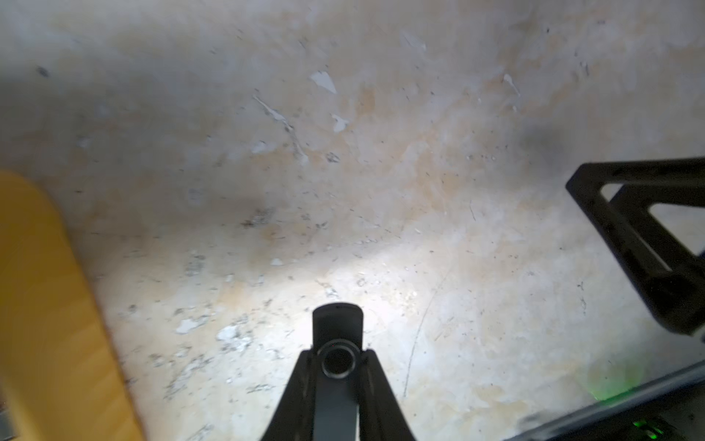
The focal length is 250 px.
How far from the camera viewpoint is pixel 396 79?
176 millimetres

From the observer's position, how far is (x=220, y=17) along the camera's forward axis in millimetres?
161

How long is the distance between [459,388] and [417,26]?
0.843 ft

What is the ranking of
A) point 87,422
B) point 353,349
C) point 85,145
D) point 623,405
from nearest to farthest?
point 353,349, point 87,422, point 85,145, point 623,405

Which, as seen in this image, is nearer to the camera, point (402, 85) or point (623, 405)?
point (402, 85)

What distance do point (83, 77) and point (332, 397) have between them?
22.3cm

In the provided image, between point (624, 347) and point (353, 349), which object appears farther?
point (624, 347)

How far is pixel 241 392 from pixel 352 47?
240 mm

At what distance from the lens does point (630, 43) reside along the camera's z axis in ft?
0.640

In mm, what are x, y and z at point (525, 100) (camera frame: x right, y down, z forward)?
(140, -86, 188)

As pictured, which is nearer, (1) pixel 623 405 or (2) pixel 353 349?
(2) pixel 353 349

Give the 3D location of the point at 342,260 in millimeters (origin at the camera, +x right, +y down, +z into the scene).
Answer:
(0, 26, 178)

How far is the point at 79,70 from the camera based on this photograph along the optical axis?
0.154 metres

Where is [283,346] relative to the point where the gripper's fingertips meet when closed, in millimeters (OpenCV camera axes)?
(-42, 33, 81)

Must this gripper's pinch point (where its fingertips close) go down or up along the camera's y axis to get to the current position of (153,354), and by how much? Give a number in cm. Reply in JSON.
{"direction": "down", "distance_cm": 3.4}

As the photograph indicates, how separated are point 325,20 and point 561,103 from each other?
188 millimetres

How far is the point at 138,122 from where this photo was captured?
15.9 cm

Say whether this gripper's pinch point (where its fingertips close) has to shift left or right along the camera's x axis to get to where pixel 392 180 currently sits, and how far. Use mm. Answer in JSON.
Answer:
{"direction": "right", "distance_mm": 36}

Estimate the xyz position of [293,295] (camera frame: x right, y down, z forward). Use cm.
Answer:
(-3.5, 4.9, 17.5)

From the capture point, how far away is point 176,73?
0.524 feet

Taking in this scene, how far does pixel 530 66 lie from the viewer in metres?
0.187

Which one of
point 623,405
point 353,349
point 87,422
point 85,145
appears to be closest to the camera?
point 353,349

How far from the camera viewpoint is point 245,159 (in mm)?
167

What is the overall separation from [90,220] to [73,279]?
35 millimetres

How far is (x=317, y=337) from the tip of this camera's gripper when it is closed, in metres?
0.020

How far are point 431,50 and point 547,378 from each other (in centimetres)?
25.9

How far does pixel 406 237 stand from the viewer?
182mm
